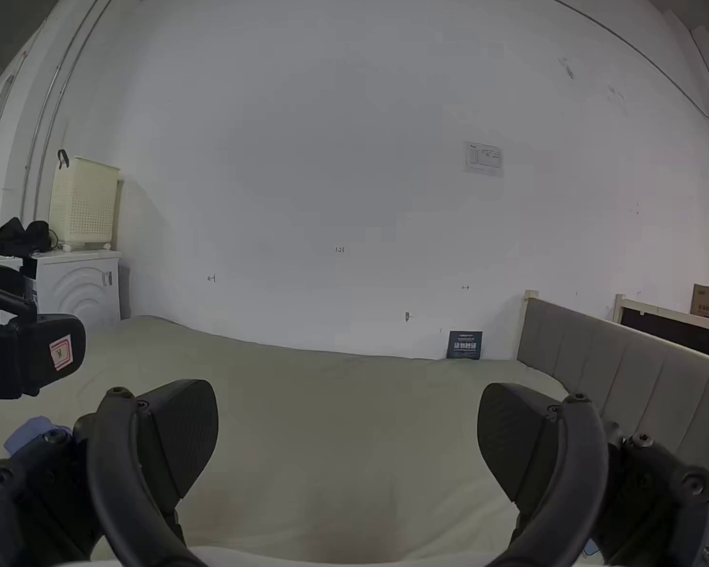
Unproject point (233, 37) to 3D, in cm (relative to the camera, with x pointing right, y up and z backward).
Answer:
(-74.3, 147.9, -108.0)

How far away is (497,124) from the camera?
3.656ft

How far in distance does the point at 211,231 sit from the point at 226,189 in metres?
0.22

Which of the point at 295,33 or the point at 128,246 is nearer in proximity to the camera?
the point at 295,33

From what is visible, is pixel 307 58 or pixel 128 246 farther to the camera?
pixel 128 246

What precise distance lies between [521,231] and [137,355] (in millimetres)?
1777

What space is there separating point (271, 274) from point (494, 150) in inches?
49.34

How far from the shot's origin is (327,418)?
2.288 feet

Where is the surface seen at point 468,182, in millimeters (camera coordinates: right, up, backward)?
(545, 470, -1162)

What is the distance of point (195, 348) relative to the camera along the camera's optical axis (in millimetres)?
996

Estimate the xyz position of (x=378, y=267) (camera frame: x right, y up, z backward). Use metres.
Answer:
(0.109, 0.072, -1.222)

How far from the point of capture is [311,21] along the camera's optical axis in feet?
3.51

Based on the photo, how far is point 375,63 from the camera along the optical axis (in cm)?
109.7

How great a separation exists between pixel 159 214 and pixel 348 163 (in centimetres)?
106.5

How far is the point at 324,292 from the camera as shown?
4.069 feet

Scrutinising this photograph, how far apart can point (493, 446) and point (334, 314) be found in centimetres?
117.9

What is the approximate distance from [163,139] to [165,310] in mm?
986

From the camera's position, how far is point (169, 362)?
2.708ft

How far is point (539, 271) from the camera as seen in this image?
1200 millimetres

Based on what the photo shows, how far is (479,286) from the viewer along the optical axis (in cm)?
122.0

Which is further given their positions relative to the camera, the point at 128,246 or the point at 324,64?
the point at 128,246
